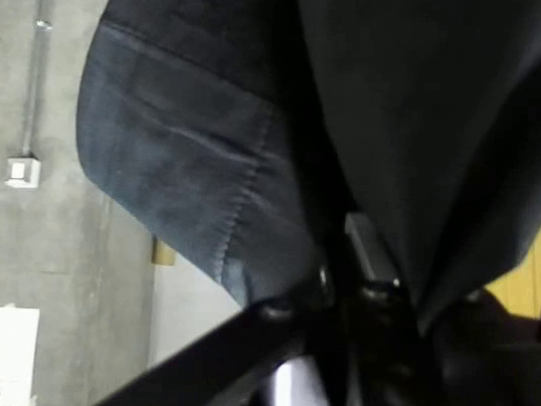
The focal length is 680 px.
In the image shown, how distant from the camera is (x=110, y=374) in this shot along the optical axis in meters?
2.22

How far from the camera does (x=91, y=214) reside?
215.1cm

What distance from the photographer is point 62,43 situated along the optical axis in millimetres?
2275

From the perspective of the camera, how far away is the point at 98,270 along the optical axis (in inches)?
83.55

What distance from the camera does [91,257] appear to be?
83.71 inches

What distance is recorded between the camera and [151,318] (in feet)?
8.51

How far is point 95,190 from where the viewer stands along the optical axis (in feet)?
7.09

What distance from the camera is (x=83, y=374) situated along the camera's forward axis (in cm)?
206.6

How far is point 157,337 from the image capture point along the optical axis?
2592 mm
